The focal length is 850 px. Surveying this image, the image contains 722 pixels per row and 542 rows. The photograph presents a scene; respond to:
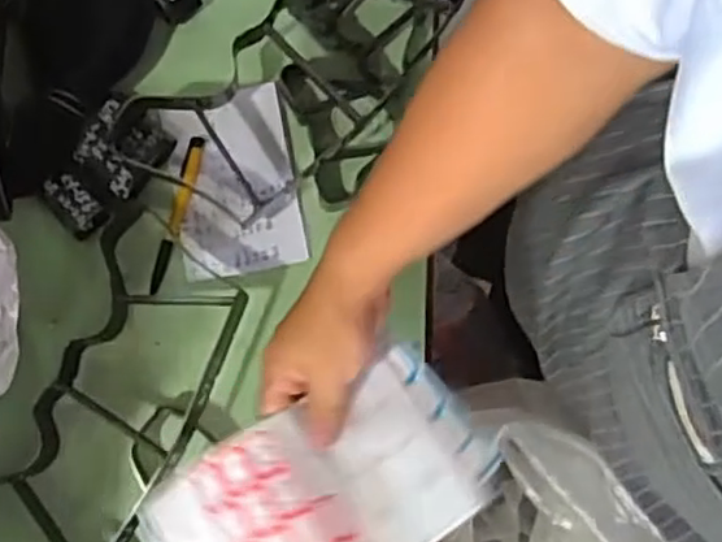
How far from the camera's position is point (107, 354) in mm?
676

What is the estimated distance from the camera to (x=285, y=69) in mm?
703

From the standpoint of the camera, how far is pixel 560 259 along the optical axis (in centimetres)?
57.4

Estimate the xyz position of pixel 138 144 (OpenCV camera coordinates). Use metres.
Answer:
(-0.181, -0.102, 0.673)

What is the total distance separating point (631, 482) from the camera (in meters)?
0.592

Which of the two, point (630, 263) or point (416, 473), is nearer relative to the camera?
point (630, 263)

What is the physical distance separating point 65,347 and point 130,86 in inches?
8.87

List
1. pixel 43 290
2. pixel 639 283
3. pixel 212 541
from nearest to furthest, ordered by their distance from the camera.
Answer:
1. pixel 639 283
2. pixel 212 541
3. pixel 43 290

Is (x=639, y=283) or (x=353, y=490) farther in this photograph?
(x=353, y=490)

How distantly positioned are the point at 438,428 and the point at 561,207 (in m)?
0.177

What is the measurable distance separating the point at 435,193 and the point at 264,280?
9.78 inches

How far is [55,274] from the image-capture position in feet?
2.228

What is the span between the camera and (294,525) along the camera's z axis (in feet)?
1.751

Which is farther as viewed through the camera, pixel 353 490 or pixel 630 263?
pixel 353 490

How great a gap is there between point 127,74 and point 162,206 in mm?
122

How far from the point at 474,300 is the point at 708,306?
59.4 cm

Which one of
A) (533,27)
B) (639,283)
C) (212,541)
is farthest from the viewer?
(212,541)

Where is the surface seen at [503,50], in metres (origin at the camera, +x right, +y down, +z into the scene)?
(0.071, -0.110, 0.424)

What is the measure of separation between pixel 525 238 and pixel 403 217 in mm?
193

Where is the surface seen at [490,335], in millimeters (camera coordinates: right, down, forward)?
(127, 64, 857)

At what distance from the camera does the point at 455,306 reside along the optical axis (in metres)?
0.859

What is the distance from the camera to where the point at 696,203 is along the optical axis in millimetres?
289

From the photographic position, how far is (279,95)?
710 millimetres
